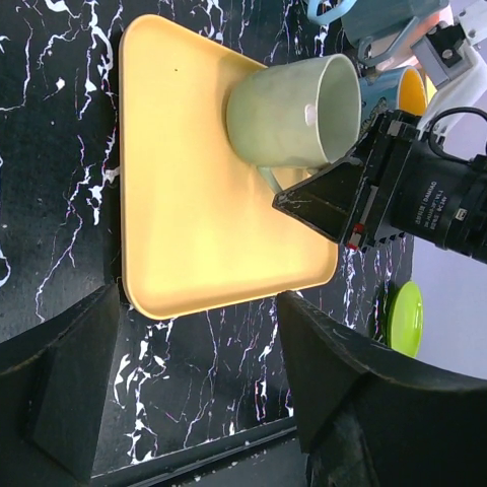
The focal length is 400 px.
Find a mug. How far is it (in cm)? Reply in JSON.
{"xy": [292, 114], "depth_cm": 30.0}
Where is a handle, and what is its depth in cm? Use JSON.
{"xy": [371, 61], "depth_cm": 54.0}
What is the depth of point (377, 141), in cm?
26.8
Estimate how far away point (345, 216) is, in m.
0.303
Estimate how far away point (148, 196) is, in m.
0.292
